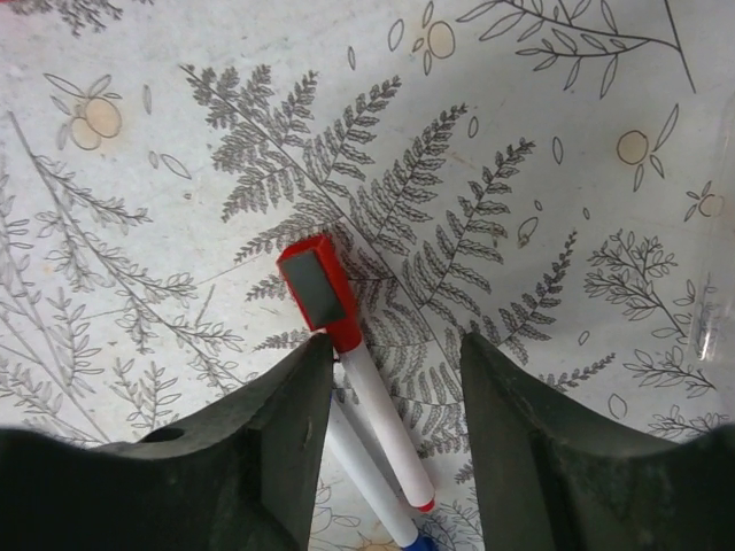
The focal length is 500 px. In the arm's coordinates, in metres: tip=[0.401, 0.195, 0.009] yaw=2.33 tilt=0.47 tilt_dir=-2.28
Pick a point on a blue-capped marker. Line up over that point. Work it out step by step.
Blue-capped marker: at (366, 483)
Spot straight below the gripper: (397, 333)
Gap right in the picture ~ -0.010 m
Gap up in the picture ~ -0.055 m
Picture right, in the arm's axes = (cos(yaw), sin(yaw)) = (cos(2.33), sin(2.33)) = (-0.688, 0.725)
Picture up, in the arm's axes = (-sin(yaw), cos(yaw)) = (-0.725, -0.688)
Move = gap right * picture right + gap up * picture up = -0.010 * (-0.688, 0.725) + (-0.055) * (-0.725, -0.688) = (0.047, 0.031) m
Goal = tip + move = (0.401, 0.195) + (0.047, 0.031) = (0.448, 0.226) m
Length of the move = sqrt(0.047**2 + 0.031**2) = 0.056 m
Already lined up (within 0.02 m)? 0.056 >= 0.02, so no
